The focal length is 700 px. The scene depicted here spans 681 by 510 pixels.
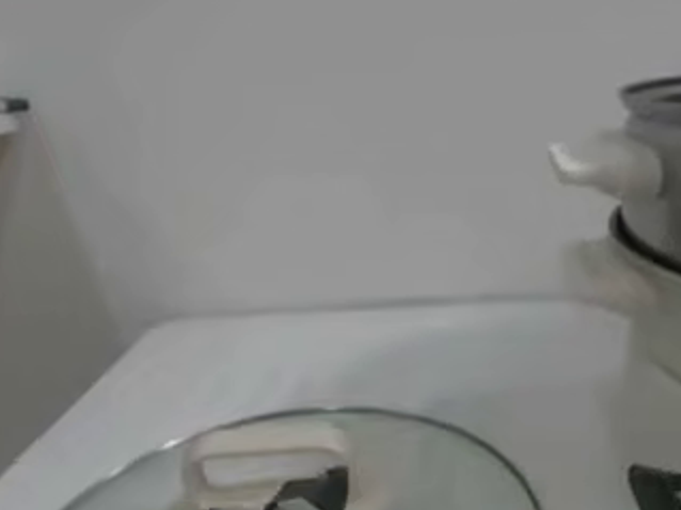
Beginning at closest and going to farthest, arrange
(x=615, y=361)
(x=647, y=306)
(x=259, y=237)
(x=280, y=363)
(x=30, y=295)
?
(x=647, y=306)
(x=615, y=361)
(x=280, y=363)
(x=259, y=237)
(x=30, y=295)

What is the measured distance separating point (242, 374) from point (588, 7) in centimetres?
42.9

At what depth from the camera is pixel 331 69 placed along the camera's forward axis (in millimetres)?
653

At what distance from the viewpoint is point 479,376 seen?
0.535 m

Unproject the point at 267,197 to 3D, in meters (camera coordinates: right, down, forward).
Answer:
(-0.065, -0.054, 0.698)

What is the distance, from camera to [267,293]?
72.6 centimetres

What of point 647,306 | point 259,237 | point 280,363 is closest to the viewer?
point 647,306

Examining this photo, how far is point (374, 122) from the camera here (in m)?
0.660

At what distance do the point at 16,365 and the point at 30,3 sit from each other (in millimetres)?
364

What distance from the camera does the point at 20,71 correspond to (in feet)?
2.310

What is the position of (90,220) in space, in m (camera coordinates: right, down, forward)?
(-0.238, -0.031, 0.735)

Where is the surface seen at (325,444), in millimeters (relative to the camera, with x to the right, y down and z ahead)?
(-6, 94, 347)

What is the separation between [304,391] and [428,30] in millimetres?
329

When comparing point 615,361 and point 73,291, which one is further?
point 73,291

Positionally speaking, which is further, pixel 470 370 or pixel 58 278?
pixel 58 278

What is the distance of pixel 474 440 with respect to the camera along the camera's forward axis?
44.2 centimetres

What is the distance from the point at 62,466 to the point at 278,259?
0.944 feet

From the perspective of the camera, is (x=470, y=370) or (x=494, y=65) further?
(x=494, y=65)

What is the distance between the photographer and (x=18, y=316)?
77.9cm

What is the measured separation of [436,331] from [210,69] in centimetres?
31.2

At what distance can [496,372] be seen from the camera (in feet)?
1.769

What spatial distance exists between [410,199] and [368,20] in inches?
6.39

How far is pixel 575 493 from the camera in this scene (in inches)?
15.06
